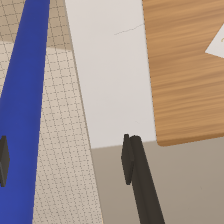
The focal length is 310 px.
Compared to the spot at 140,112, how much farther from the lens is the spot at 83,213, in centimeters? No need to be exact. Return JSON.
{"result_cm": 172}
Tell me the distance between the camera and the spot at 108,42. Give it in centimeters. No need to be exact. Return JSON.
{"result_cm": 26}
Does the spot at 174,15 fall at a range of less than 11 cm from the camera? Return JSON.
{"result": false}
